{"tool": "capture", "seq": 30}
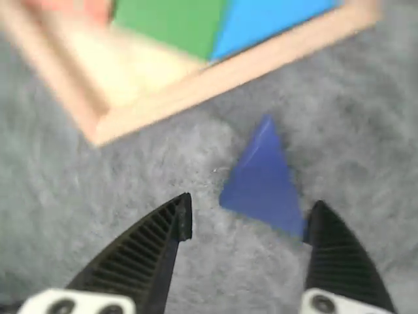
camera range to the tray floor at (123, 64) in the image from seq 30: 119 millimeters.
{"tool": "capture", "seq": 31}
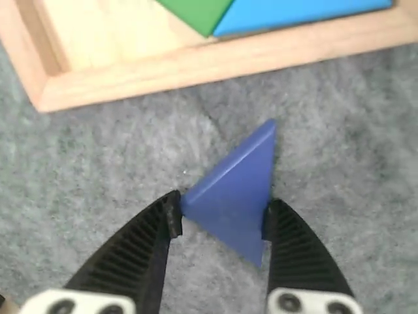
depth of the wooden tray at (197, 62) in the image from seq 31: 91 millimeters.
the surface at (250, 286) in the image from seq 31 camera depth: 146 millimeters.
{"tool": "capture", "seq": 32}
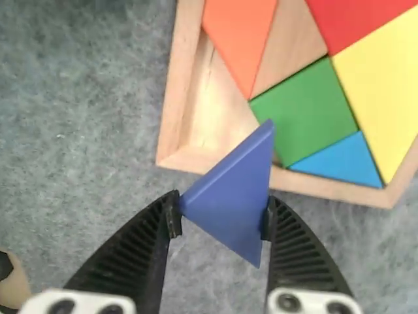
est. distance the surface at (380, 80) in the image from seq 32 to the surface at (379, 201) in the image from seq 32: 63 millimeters.
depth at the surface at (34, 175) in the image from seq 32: 152 millimeters.
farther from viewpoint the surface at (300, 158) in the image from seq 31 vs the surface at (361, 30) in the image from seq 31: The surface at (300, 158) in the image from seq 31.
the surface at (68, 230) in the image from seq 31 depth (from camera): 134 millimeters.
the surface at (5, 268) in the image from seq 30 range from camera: 170 millimeters.
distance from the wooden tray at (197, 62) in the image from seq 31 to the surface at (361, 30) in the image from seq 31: 49 millimeters.
